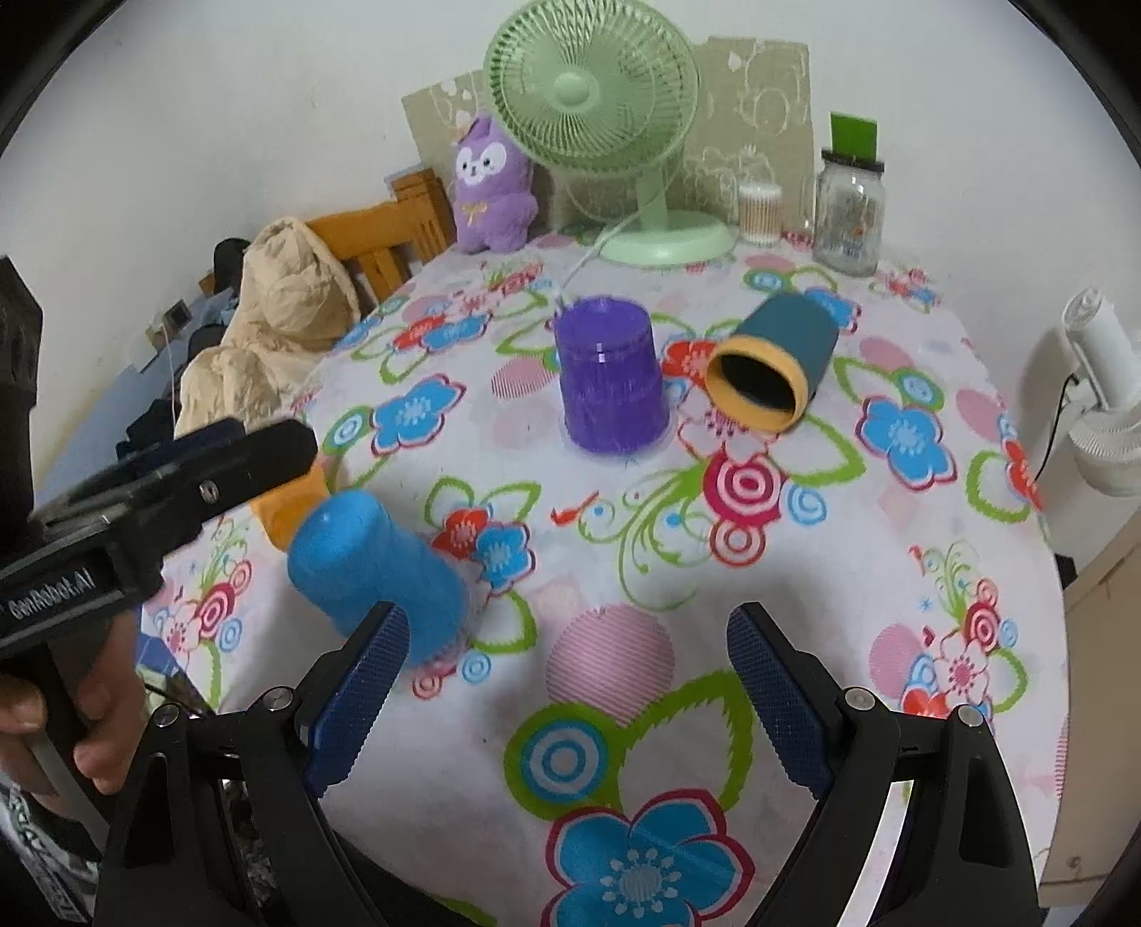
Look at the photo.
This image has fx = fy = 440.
1. In the camera view, does sliding the purple cup at (612, 384) toward the orange cup at (291, 503) mean moving it right or left?
left
2. If this picture were projected onto a screen, which side would the orange cup at (291, 503) be on for the audience in front: right or left?
left
